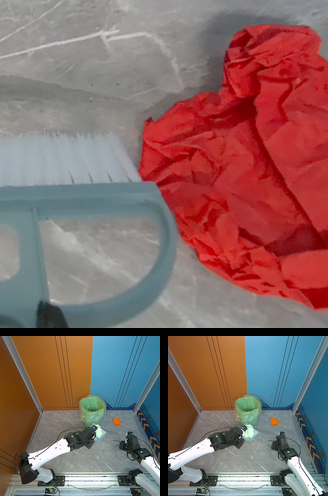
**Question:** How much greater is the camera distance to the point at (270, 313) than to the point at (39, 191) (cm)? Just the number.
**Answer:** 9.5

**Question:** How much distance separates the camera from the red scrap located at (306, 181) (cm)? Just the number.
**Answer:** 20.2

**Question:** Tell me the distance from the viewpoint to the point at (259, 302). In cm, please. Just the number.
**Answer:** 21.6

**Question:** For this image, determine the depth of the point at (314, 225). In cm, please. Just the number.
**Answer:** 20.2

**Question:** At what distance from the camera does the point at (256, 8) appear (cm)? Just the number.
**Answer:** 22.7

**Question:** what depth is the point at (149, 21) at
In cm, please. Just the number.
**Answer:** 22.0

